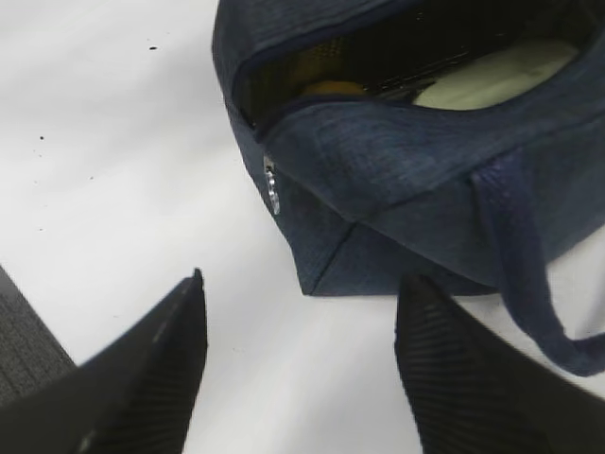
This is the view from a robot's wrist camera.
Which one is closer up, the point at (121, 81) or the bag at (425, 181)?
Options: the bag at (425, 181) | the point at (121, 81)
the bag at (425, 181)
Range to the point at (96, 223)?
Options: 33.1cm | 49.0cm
33.1cm
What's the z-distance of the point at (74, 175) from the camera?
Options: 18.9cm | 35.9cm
35.9cm
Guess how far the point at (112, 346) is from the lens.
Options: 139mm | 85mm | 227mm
85mm
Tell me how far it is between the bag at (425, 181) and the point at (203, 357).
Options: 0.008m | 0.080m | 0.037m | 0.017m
0.080m
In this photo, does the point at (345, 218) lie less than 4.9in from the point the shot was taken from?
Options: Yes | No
No
